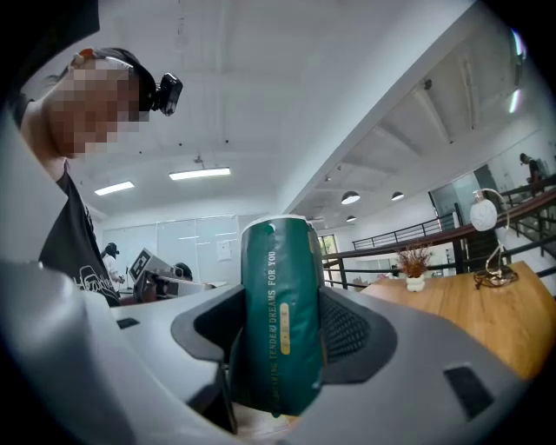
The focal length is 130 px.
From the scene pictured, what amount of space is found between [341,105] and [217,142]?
2.722 m

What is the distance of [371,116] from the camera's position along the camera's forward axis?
3.128 feet

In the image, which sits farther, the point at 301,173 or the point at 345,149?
the point at 301,173

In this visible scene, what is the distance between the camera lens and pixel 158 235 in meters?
2.823

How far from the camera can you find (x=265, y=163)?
3548 mm

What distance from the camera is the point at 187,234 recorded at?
121.38 inches

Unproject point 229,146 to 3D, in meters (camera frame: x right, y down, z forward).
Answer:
(-1.225, -1.876, 2.867)

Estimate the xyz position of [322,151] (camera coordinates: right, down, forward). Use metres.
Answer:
(0.621, -1.018, 1.707)

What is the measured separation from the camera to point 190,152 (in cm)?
262.4

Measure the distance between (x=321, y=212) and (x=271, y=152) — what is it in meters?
4.491

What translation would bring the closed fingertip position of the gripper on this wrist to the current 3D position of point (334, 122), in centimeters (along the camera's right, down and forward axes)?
(71.8, -135.2, 129.6)

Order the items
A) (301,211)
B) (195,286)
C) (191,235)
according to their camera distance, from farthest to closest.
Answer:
(301,211), (191,235), (195,286)

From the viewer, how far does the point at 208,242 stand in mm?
3187

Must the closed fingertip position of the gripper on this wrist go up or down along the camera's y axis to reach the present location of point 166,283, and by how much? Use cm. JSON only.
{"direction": "down", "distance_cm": 5.3}

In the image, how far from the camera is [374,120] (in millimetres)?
993

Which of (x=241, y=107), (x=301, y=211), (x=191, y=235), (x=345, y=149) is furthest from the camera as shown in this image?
(x=301, y=211)

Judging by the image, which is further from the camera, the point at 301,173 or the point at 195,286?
the point at 301,173

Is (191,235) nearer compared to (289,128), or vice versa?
(289,128)

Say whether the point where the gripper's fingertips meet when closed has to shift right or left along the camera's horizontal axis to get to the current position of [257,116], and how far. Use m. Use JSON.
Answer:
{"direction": "left", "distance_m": 0.457}

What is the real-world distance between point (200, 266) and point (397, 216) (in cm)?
837.6

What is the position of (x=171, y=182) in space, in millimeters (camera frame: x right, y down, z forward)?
(-3142, -1177, 3110)

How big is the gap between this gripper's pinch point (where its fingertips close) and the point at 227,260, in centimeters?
348.2

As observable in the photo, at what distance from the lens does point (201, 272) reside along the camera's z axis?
9.439 ft

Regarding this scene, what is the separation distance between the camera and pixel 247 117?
90.33 inches

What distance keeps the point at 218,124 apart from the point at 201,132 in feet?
1.401

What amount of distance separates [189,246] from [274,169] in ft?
10.442

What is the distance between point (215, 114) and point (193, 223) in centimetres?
272.3
